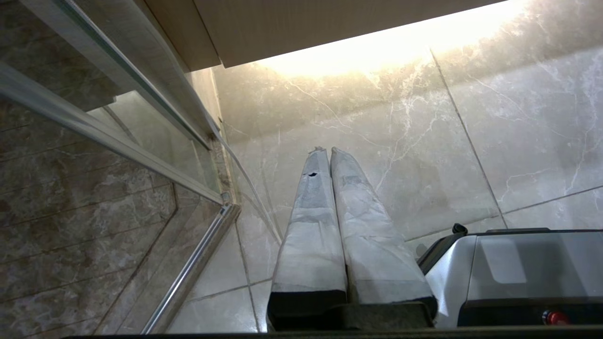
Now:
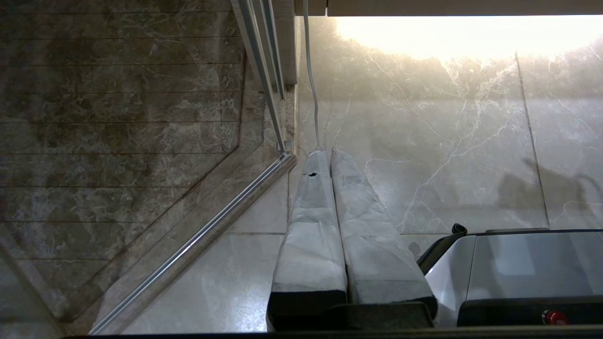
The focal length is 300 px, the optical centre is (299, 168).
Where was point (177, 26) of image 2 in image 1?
[84, 98]
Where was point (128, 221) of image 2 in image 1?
[78, 320]
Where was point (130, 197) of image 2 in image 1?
[74, 295]
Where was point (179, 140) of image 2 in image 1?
[113, 219]
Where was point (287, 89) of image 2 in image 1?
[212, 138]
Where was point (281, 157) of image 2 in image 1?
[221, 211]
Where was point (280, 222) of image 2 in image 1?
[238, 275]
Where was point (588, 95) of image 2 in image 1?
[503, 69]
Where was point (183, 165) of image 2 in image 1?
[124, 244]
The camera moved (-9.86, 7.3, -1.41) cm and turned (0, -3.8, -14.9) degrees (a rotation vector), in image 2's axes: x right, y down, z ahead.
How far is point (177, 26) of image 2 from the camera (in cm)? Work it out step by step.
In image 1: (84, 98)
Lens distortion: small
Corrected for the turn = (84, 98) rotated by (0, 3.8, 14.9) degrees = (136, 53)
Parallax in x = 136 − 177 = -41 px
Pixels from centre = 136 − 299 = -163 px
Depth = (focal length × move right − pixels from centre × move ahead) / parallax = (300 × (-9.86) − (-163) × (-1.41)) / (-41) = (-2958 − 229.83) / (-41) = -3187.83 / (-41) = 77.8 cm
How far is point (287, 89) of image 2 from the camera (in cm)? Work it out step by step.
In image 1: (212, 138)
Lens distortion: small
Corrected for the turn = (212, 138) rotated by (0, 3.8, 14.9) degrees = (243, 120)
Parallax in x = 243 − 287 = -44 px
Pixels from centre = 243 − 299 = -56 px
Depth = (focal length × move right − pixels from centre × move ahead) / parallax = (300 × (-9.86) − (-56) × (-1.41)) / (-44) = (-2958 − 78.96) / (-44) = -3036.96 / (-44) = 69.0 cm
